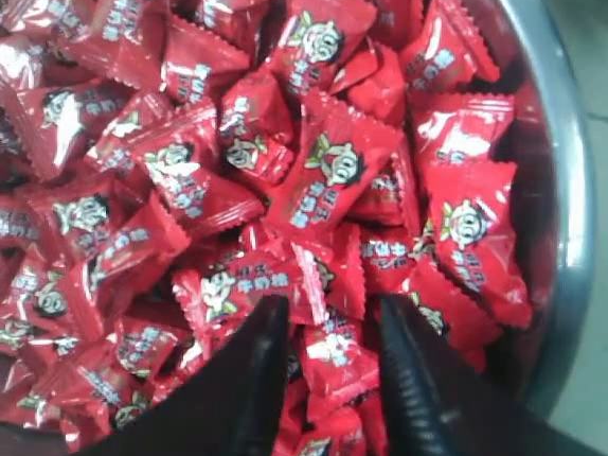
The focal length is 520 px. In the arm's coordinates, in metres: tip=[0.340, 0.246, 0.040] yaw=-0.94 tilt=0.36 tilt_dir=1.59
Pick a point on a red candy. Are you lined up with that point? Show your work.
Red candy: pixel (471, 192)
Spot straight below the gripper: (369, 283)
Error right in the picture ~ 0.028 m
Error up in the picture ~ 0.030 m
Picture right, in the arm's axes = (cos(yaw), sin(yaw)) = (cos(-0.94), sin(-0.94)) = (0.590, -0.808)
Picture up, in the arm's axes = (-sin(yaw), cos(yaw)) = (0.808, 0.590)
Move = error right * picture right + error up * picture up = 0.028 * (0.590, -0.808) + 0.030 * (0.808, 0.590) = (0.041, -0.005) m
Goal = tip + move = (0.340, 0.246) + (0.041, -0.005) = (0.381, 0.241) m
Length of the move = sqrt(0.041**2 + (-0.005)**2) = 0.041 m
Lined up (within 0.02 m)? 0.041 >= 0.02, so no
